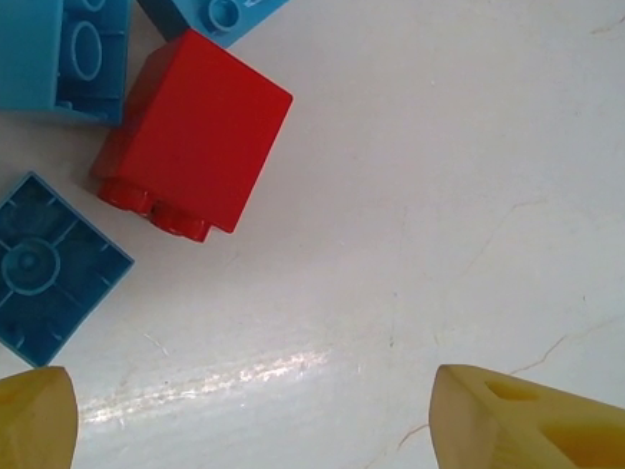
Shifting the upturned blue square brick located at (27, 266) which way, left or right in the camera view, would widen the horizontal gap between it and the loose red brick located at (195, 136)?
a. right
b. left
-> b
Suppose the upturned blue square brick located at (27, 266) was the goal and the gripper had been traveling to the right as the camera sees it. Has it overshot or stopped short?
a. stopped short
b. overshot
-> b
